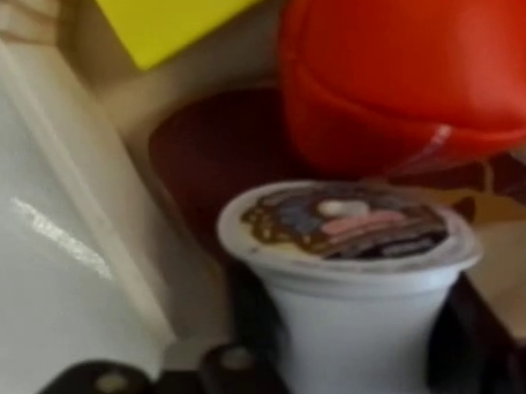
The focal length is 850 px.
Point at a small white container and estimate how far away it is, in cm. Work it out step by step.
Position in the image: (358, 251)
Endpoints: (283, 345), (480, 255)
Size in pixels = sqrt((480 - 283)^2 + (345 - 255)^2) = 217 px
Actual size ≈ 3.7 cm
Depth = focal length * actual size / size in pixels = 850 * 3.7 / 217 = 14.5 cm
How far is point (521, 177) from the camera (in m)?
0.197
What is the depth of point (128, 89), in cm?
20.6
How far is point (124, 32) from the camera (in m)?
0.175
